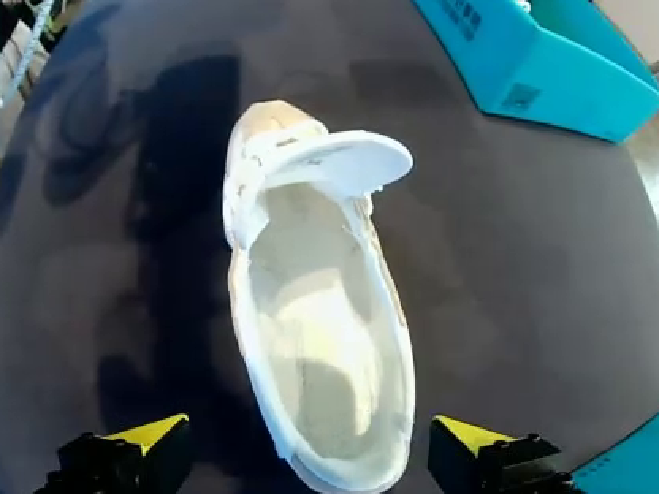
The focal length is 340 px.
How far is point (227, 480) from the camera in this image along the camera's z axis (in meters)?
0.201

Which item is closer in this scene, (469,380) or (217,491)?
(217,491)

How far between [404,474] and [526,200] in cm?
29.2

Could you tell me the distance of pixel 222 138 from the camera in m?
0.307

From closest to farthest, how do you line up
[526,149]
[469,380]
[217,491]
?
[217,491], [469,380], [526,149]

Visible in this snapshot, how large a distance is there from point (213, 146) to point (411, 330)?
247 millimetres

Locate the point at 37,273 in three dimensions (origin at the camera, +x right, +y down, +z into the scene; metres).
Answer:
(-0.299, 0.012, 0.246)

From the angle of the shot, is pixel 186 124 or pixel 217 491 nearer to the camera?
pixel 217 491

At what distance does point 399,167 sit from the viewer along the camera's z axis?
0.127 meters

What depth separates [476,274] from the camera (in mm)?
276

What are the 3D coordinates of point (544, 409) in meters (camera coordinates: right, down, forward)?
(0.205, 0.141, 0.237)

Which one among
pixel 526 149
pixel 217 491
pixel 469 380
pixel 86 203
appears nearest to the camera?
pixel 217 491

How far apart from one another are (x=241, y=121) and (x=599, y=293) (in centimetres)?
39.7

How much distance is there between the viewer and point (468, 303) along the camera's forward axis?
26.7 centimetres

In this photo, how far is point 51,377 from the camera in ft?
0.697

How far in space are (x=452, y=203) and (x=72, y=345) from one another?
0.376 metres

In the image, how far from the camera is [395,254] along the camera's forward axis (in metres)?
0.276

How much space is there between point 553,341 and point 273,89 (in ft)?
1.259

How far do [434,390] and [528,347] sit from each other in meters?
0.103

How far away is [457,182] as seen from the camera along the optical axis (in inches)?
12.09

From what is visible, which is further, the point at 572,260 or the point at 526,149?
the point at 526,149

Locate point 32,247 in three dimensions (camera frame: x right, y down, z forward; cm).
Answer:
(-31.7, -1.6, 25.4)

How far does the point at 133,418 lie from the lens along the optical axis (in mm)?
211
